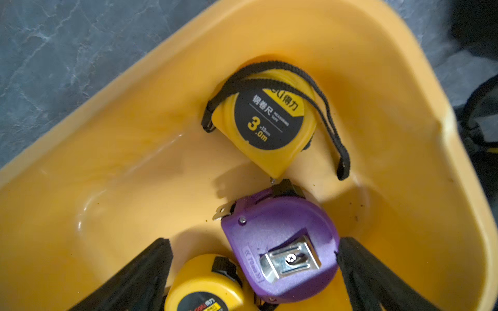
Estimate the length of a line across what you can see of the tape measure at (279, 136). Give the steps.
Physical size ≈ 5.3 cm
Opposite edges: (258, 166), (316, 85)
Size in pixels = √((316 − 258)² + (166 − 85)²) = 100 px
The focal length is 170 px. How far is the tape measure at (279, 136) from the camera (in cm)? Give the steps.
Distance = focal length × physical size ÷ size in pixels = 170 × 5.3 ÷ 100 = 9.0 cm
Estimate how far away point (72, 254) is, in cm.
13.2
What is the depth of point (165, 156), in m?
0.13
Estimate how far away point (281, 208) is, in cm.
10.1
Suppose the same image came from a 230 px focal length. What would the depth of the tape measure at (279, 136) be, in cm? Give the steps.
Distance = focal length × physical size ÷ size in pixels = 230 × 5.3 ÷ 100 = 12.2 cm
